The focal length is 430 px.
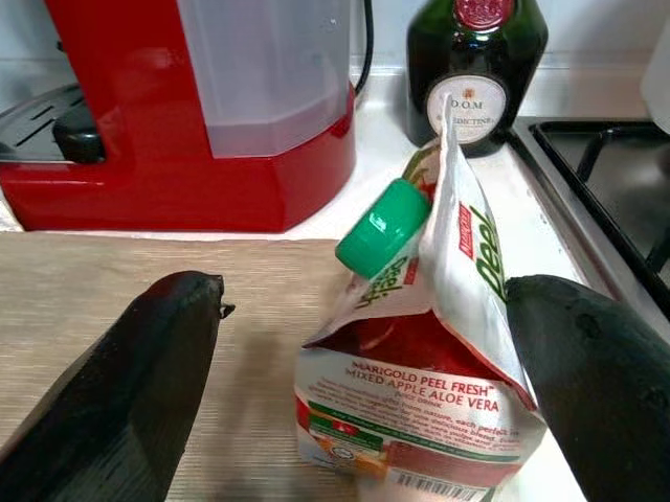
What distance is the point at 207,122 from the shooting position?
21.7cm

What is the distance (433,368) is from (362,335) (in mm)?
19

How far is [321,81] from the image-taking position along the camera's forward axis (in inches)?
10.11

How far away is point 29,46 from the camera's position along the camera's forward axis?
0.411 m

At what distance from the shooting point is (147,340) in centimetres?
6.8

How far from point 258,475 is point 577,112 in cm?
41.6

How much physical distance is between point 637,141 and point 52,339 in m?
0.409

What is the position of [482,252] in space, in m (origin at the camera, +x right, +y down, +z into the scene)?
(0.036, 0.002, 0.104)

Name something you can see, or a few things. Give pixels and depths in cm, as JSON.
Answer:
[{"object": "juice carton", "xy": [423, 365], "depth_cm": 9.9}]

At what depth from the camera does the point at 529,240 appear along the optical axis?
26.4 cm

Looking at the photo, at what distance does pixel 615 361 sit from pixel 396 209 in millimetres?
61

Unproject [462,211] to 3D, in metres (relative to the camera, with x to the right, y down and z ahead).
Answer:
(0.032, -0.009, 0.106)

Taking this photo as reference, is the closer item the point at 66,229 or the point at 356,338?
the point at 356,338

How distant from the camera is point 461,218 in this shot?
105mm

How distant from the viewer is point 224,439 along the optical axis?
0.162 meters

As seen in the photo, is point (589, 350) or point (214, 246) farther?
point (214, 246)

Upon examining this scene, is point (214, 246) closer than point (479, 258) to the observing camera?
No

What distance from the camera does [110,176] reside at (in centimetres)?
24.4
